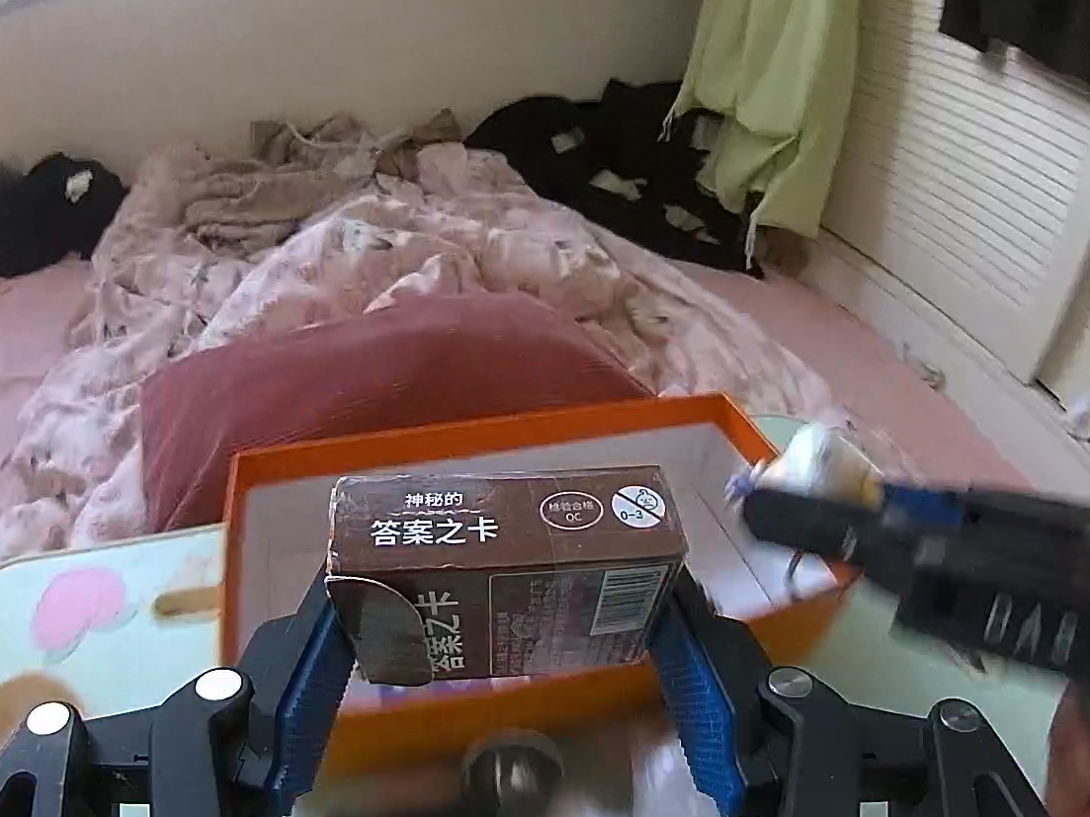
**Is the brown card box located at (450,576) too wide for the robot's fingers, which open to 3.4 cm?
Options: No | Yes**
Yes

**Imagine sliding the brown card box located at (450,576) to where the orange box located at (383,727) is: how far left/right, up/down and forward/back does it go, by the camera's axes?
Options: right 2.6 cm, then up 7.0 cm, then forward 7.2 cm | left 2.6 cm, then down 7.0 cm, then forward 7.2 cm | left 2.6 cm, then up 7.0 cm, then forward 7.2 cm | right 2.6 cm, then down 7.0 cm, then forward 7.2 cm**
left 2.6 cm, then down 7.0 cm, then forward 7.2 cm

